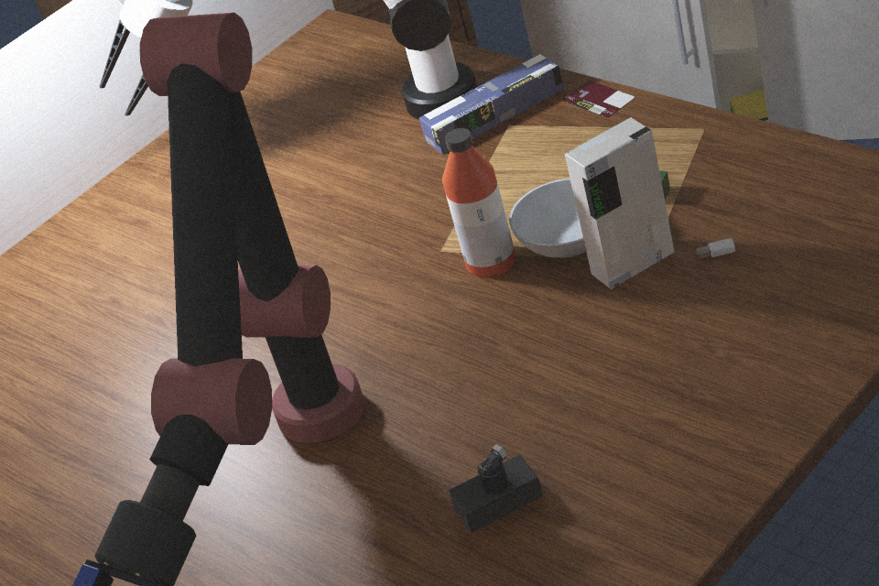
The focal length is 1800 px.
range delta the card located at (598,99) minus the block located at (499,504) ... 0.6 m
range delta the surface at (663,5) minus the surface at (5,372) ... 1.0 m
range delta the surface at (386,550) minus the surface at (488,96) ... -0.5 m
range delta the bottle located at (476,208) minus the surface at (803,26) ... -1.2 m
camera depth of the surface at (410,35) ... 2.4 m
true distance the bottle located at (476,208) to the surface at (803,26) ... 1.4 m
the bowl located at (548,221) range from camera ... 2.2 m
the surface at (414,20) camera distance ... 2.3 m
